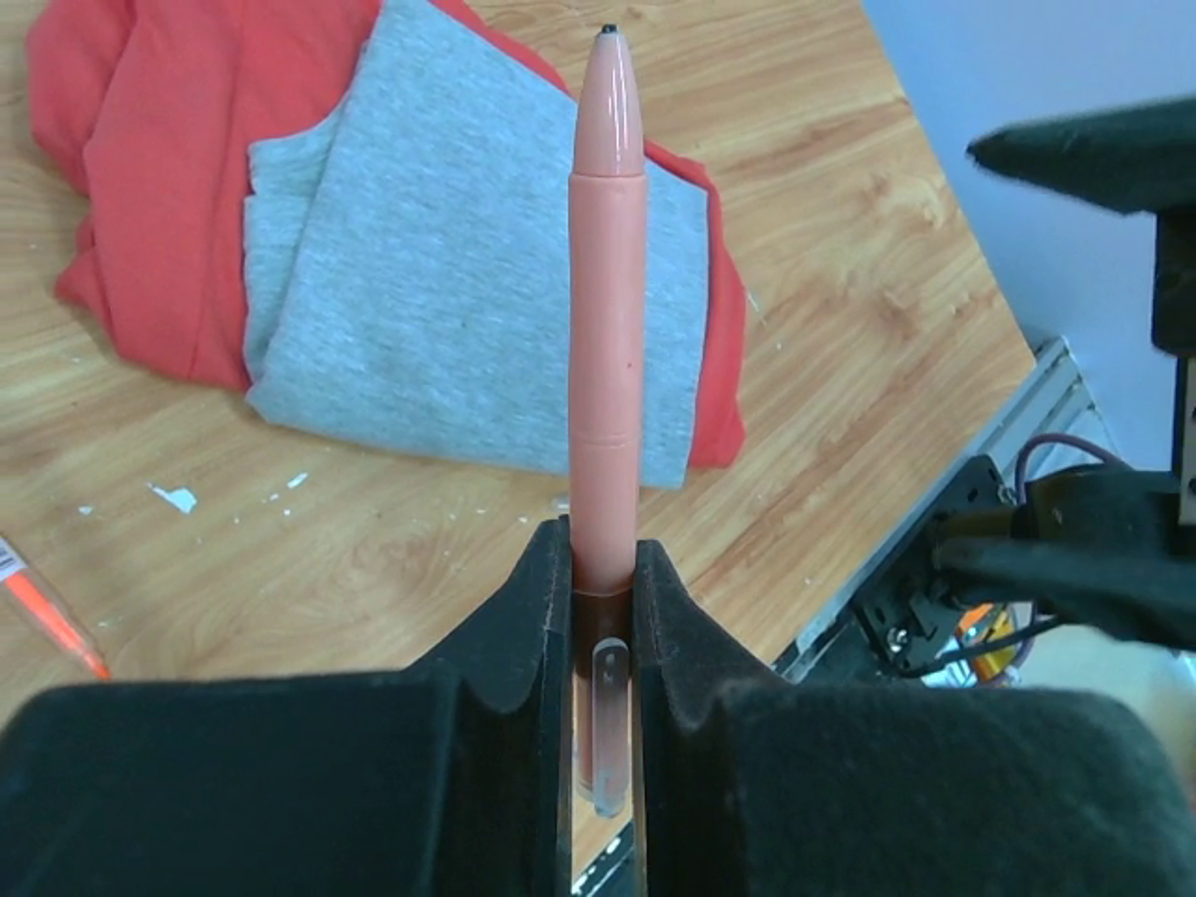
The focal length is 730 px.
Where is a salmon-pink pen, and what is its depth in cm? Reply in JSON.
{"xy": [608, 182], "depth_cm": 9.3}
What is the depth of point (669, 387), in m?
0.364
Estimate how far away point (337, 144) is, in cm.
28.6
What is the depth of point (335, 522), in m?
0.295
